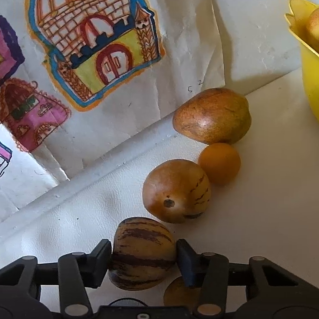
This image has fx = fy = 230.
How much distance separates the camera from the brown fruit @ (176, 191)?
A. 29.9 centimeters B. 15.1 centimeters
B
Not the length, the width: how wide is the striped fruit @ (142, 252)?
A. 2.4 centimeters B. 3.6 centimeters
B
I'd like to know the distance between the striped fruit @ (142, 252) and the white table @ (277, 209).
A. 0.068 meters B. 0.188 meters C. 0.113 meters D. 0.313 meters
C
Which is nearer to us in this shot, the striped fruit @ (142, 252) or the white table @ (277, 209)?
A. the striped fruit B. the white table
A
